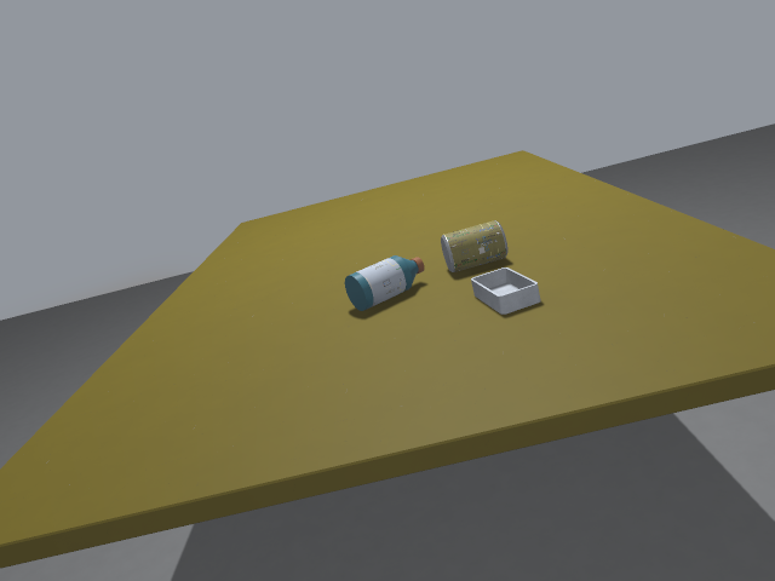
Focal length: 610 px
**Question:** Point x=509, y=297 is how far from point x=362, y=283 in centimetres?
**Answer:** about 26.6 cm

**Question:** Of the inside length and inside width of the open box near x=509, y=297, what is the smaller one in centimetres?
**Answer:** about 6.0 cm

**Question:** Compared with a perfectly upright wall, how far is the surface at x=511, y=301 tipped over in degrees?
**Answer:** about 0°

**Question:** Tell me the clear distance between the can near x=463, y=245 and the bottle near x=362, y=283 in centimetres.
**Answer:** about 4.7 cm

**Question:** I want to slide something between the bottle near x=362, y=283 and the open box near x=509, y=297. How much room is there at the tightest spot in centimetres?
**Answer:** about 12.9 cm

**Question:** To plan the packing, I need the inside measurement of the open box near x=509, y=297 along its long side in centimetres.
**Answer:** about 10.9 cm

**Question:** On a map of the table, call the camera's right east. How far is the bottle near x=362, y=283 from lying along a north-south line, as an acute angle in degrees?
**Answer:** about 60°

